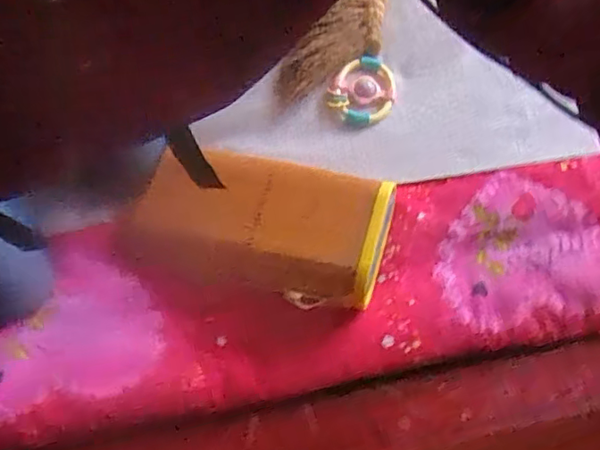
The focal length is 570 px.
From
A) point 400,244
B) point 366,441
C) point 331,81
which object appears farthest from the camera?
point 331,81

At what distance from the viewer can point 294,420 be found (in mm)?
697

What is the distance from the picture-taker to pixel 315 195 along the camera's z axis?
2.450 feet

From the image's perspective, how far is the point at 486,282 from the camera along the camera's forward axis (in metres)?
0.739

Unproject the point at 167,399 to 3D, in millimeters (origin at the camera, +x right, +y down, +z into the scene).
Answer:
(-164, 216, 711)

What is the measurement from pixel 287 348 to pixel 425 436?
0.197 metres

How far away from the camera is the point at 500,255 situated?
2.495 ft

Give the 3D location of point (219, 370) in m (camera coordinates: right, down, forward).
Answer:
(-0.102, 0.183, 0.722)

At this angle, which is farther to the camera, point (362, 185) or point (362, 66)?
point (362, 66)

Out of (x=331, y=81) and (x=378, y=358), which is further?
(x=331, y=81)

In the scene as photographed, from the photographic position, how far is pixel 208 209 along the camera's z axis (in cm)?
78.1

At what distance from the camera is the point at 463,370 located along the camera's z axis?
69.3 centimetres

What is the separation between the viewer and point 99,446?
2.220 feet

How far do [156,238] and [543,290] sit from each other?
0.513m

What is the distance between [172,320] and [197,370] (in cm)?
7.3

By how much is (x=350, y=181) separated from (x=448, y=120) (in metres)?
0.234

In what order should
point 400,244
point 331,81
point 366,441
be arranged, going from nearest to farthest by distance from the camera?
point 366,441
point 400,244
point 331,81

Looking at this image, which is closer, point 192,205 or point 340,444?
point 340,444

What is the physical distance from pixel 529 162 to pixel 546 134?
4.5cm

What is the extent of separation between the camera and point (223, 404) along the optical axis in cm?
70.9

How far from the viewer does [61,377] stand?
69.9cm

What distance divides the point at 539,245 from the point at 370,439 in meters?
0.339

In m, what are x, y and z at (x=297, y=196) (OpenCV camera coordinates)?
(-0.003, -0.037, 0.754)
